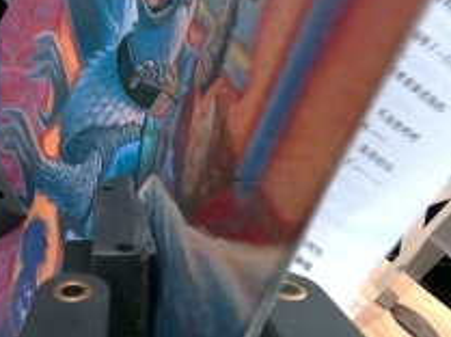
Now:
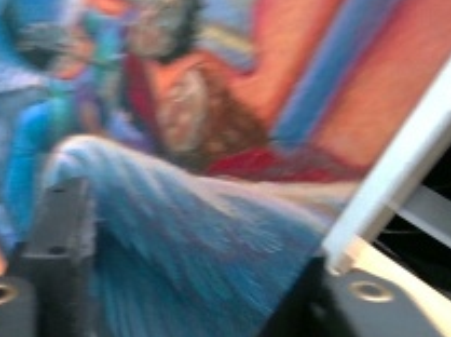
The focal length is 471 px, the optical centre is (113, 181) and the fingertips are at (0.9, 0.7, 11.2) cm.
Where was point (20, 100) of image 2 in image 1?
[117, 135]
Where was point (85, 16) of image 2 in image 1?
[181, 52]
